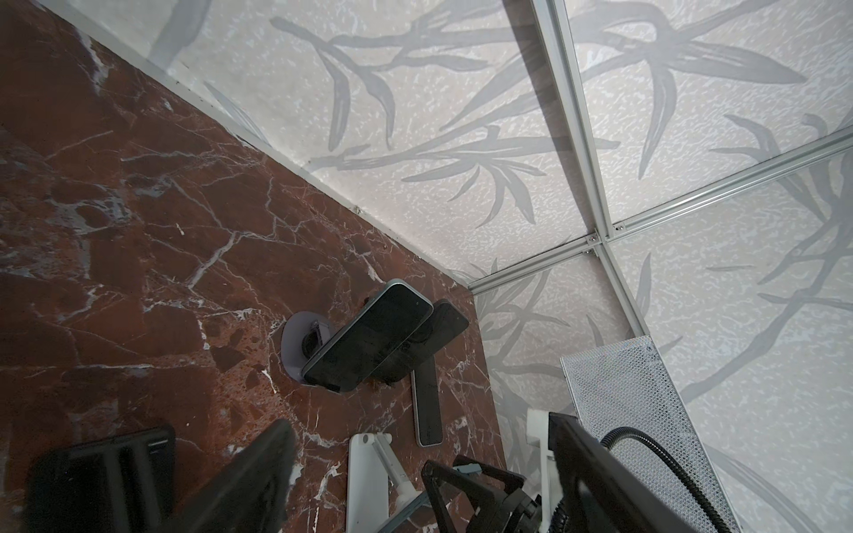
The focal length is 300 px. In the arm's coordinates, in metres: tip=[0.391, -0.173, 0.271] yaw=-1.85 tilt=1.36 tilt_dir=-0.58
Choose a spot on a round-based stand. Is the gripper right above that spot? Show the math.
Round-based stand: at (306, 323)
Going straight down, the gripper lands at: (150, 498)
Error right in the image ≈ 0.095 m
Error up in the image ≈ 0.181 m
Image right, in the arm's axes = (cos(yaw), sin(yaw)) = (cos(-1.85), sin(-1.85)) = (-0.276, -0.961)
Image up, in the arm's axes = (-sin(yaw), cos(yaw)) = (0.961, -0.276)
Move = error right × image right + error up × image up = 0.095 × (-0.276, -0.961) + 0.181 × (0.961, -0.276) = (0.148, -0.141) m
Goal = tip + move = (0.391, -0.173) + (0.148, -0.141) = (0.539, -0.314) m
Distance to move = √(0.148² + (-0.141)²) = 0.204 m
Lined up (within 0.02 m)? 0.204 ≥ 0.02, so no
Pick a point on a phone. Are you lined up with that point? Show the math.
Phone: at (398, 309)
Going straight down, the gripper lands at: (150, 498)
Error right in the image ≈ 0.112 m
Error up in the image ≈ 0.153 m
Image right, in the arm's axes = (cos(yaw), sin(yaw)) = (cos(-1.85), sin(-1.85)) = (-0.276, -0.961)
Image up, in the arm's axes = (-sin(yaw), cos(yaw)) = (0.961, -0.276)
Move = error right × image right + error up × image up = 0.112 × (-0.276, -0.961) + 0.153 × (0.961, -0.276) = (0.116, -0.150) m
Goal = tip + move = (0.391, -0.173) + (0.116, -0.150) = (0.507, -0.323) m
Distance to move = √(0.116² + (-0.150)²) = 0.190 m
Lined up (within 0.02 m)? 0.190 ≥ 0.02, so no
